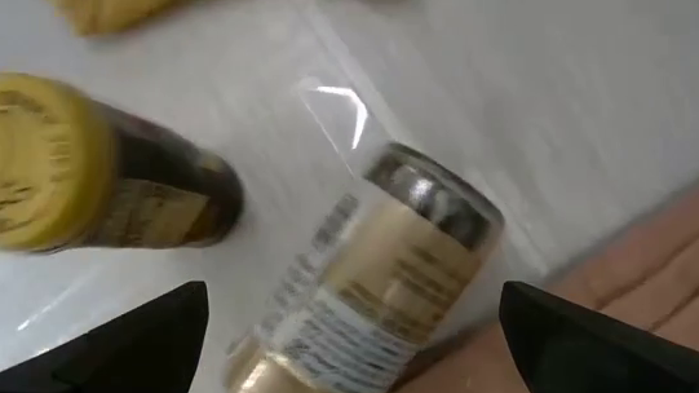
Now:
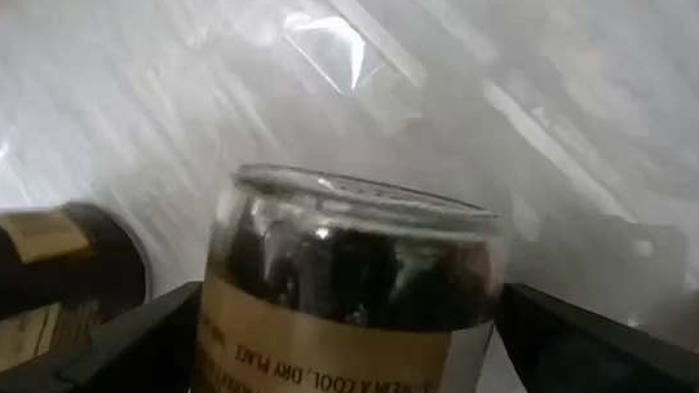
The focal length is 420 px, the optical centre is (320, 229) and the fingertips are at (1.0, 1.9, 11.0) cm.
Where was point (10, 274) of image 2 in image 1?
[193, 169]
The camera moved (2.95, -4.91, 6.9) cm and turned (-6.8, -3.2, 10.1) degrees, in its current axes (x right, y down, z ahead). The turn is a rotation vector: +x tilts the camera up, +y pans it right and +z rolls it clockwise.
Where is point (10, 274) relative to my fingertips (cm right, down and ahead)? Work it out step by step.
Same point in image 1: (193, 169)
Lens distortion: small
With the camera's turn undone = (193, 169) rotated by (6.8, 3.2, -10.1) degrees = (203, 140)
Disparity in x = 203 - 10 = 193 px
Pixels from centre = 203 - 320 = -117 px
Depth = (focal length * move right - pixels from centre * move ahead) / disparity = (420 * 2.95 - (-117) * 6.9) / 193 = (1239 - (-807.3)) / 193 = 2046.3 / 193 = 10.6 cm
Right of the camera = (x - centre x) * depth / focal length = (10 - 320) * 10.6 / 420 = -7.8 cm
Down from the camera = (y - centre y) * depth / focal length = (274 - 229) * 10.6 / 420 = 1.1 cm
From the fingertips = (right, down, depth) - fingertips = (-7.8, 1.1, 10.6) - (1.0, 1.9, 11.0) = (-8.8, -0.8, -0.4) cm
If I closed now, would that point be between the fingertips? no
